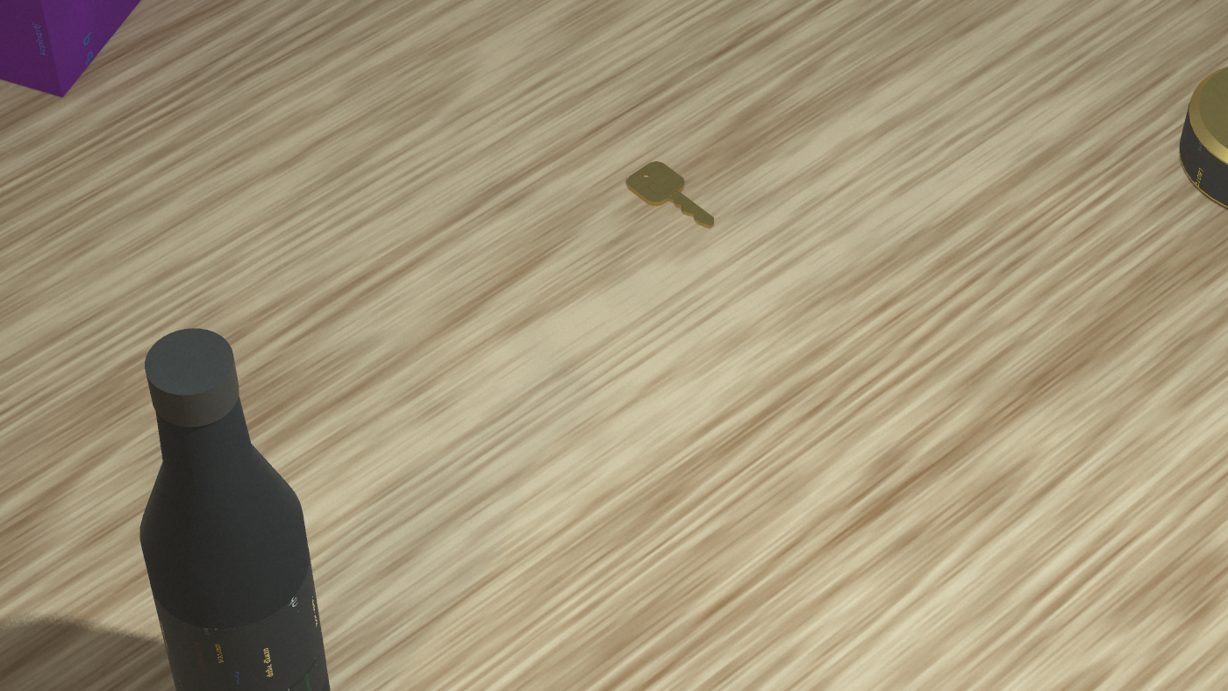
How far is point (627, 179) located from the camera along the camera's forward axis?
3.918ft

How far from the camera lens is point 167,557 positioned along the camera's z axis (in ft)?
2.83

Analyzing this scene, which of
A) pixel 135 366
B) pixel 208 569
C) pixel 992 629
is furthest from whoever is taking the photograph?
pixel 135 366

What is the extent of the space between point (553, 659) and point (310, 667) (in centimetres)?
12.1

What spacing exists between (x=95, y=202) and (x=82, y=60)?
3.84 inches

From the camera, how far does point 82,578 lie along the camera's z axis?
1.04 meters

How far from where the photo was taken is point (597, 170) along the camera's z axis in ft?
3.94

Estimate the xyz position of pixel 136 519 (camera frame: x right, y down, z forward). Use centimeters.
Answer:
(-21.1, 7.7, 105.8)

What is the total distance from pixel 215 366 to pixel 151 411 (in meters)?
0.30

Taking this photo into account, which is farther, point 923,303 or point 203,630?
point 923,303

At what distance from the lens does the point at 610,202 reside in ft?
3.90

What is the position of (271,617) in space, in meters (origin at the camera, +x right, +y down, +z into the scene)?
(-0.127, 0.101, 0.887)

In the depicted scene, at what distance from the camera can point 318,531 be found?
1.05 metres

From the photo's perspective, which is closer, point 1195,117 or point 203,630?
point 203,630

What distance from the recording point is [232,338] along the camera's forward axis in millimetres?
1128

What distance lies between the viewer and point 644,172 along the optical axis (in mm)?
1198

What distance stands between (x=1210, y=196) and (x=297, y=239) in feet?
1.47
